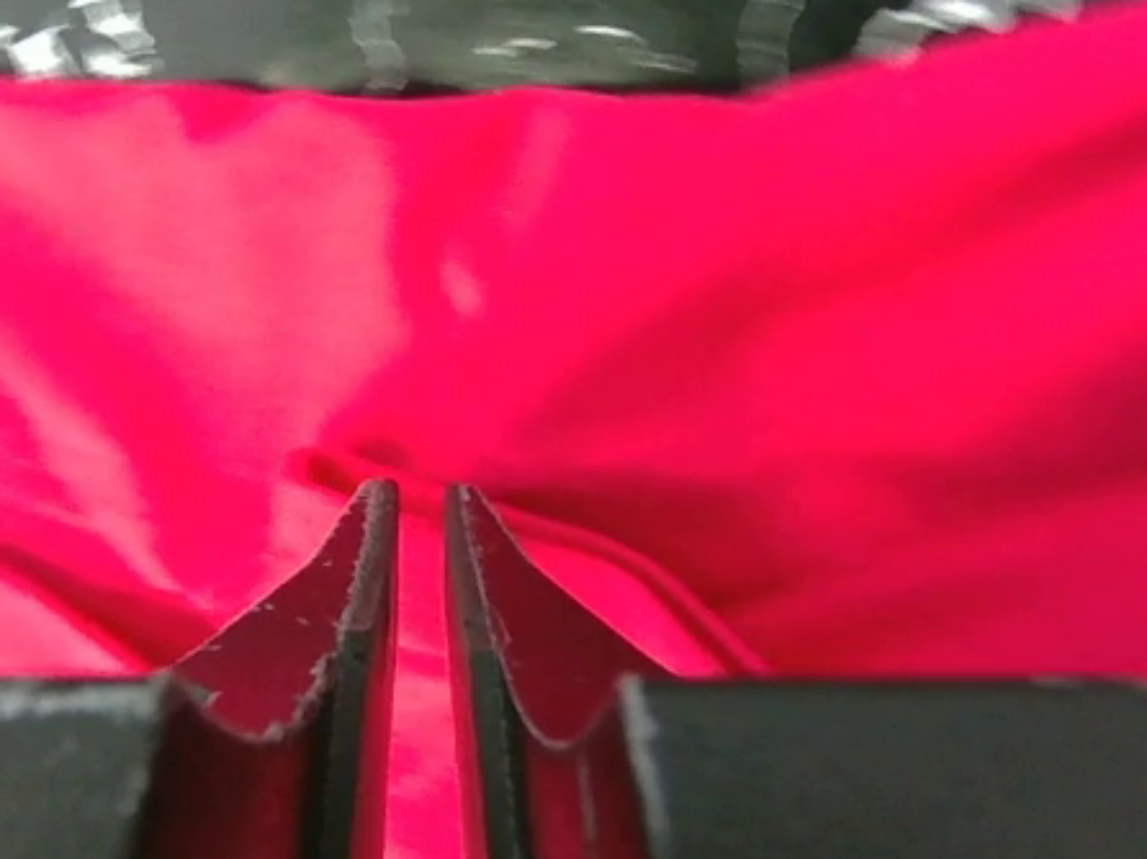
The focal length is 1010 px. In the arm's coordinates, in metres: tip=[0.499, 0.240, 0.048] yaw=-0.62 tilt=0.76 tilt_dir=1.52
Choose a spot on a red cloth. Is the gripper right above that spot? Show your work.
Red cloth: pixel (839, 374)
Spot straight below the gripper: (456, 477)
Gap right in the picture ≈ 0.055 m
Gap up in the picture ≈ 0.023 m
Picture right, in the arm's axes = (cos(yaw), sin(yaw)) = (cos(-0.62), sin(-0.62)) = (0.814, -0.581)
Picture up, in the arm's axes = (-sin(yaw), cos(yaw)) = (0.581, 0.814)
Move = gap right · picture right + gap up · picture up = 0.055 · (0.814, -0.581) + 0.023 · (0.581, 0.814) = (0.058, -0.013) m
New position = tip + move = (0.499, 0.240) + (0.058, -0.013) = (0.557, 0.227) m
Length of the move = √(0.058² + (-0.013)²) = 0.059 m
Lined up (within 0.02 m)? 0.059 ≥ 0.02, so no
